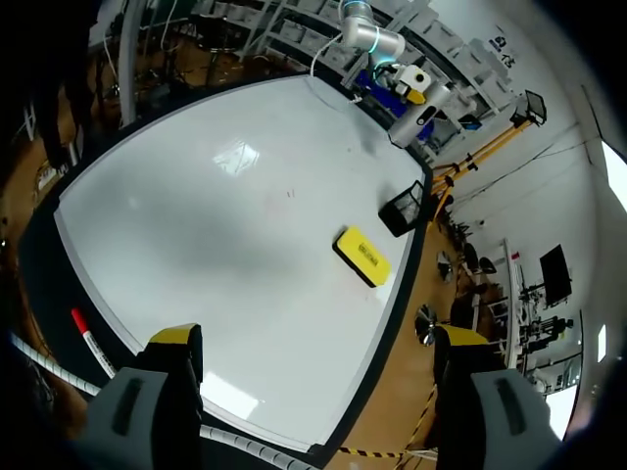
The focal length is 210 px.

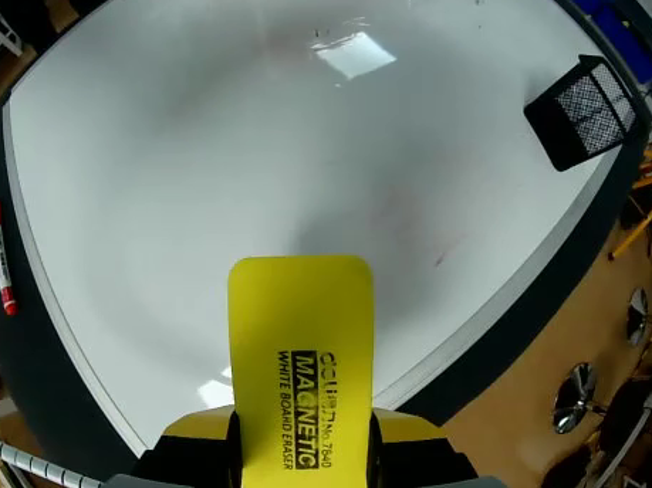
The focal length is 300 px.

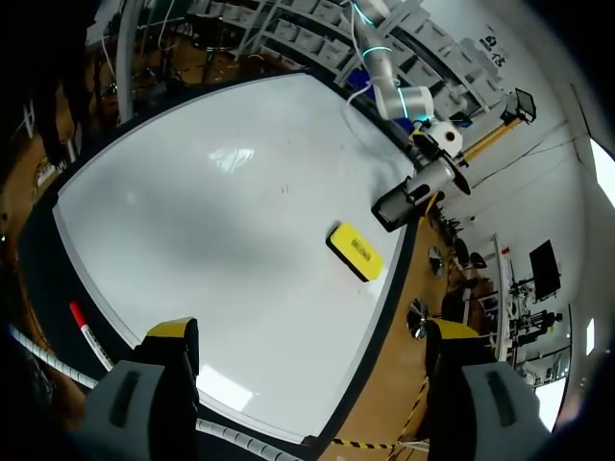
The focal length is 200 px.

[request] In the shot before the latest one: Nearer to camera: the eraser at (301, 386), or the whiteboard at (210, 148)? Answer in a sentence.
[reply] Comparing how far the eraser at (301, 386) and the whiteboard at (210, 148) are from the camera, the nearer is the eraser.
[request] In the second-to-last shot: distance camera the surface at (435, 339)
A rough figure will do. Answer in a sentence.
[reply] The distance from the camera to the surface at (435, 339) is 0.19 m.
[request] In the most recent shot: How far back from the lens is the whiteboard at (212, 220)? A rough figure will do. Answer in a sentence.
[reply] From the lens, the whiteboard at (212, 220) is about 0.26 m away.
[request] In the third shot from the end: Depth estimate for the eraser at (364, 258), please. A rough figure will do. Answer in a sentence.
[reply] The eraser at (364, 258) lies at roughly 0.34 m from the camera.
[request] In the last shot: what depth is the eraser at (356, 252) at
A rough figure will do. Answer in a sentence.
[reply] The distance between the lens and the eraser at (356, 252) is 0.34 m.
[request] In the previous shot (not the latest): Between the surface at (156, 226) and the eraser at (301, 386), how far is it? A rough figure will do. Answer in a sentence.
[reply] Measured point to point, the eraser at (301, 386) and the surface at (156, 226) are 0.17 m apart.
